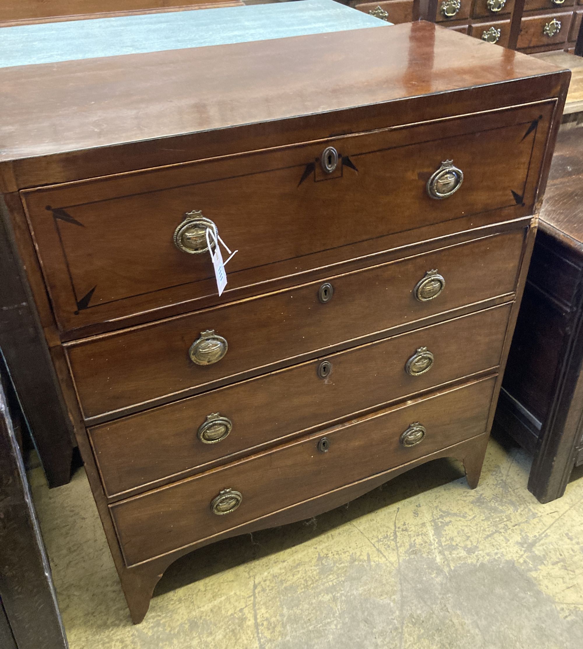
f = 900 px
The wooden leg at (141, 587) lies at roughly 71 in from the camera.
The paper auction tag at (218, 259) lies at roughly 56 in from the camera.
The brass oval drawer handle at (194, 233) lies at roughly 55 in from the camera.
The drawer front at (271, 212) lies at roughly 57 in from the camera.
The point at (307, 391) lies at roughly 68 in from the camera.
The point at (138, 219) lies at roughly 54 in from the camera.
